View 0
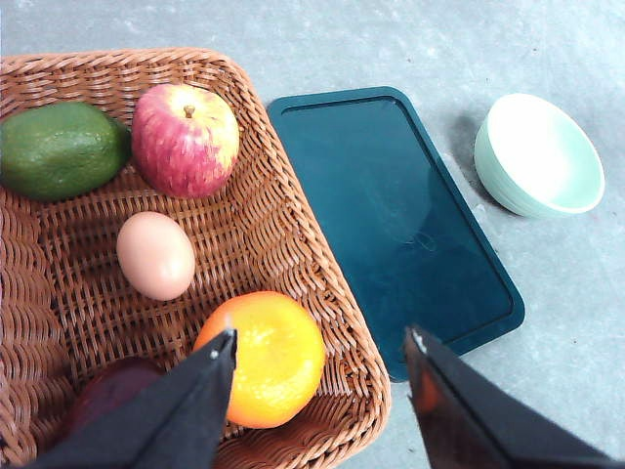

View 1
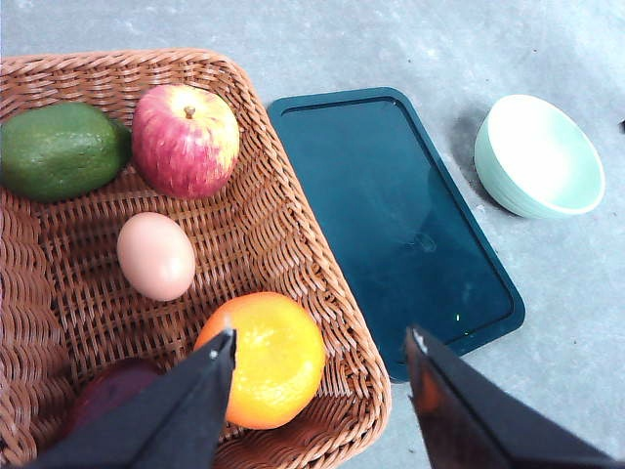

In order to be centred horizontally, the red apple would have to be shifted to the right.
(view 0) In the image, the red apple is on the left.
